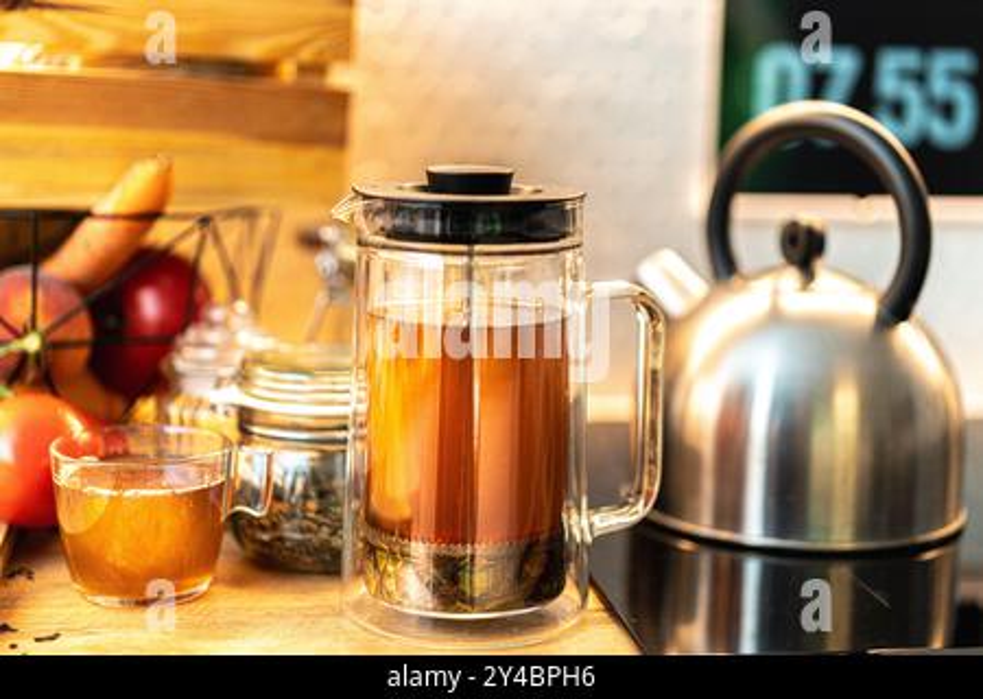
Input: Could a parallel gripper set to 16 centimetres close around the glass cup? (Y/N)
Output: Y
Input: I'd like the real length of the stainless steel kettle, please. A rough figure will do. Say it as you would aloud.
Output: twenty-one centimetres
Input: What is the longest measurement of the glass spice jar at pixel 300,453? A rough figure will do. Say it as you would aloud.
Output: ten centimetres
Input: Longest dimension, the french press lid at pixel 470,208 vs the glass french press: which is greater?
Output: the glass french press
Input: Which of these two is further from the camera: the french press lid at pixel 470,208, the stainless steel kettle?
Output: the stainless steel kettle
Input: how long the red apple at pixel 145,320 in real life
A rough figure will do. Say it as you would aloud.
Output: seven centimetres
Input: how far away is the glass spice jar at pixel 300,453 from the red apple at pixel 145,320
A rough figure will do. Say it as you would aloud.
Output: eighteen centimetres
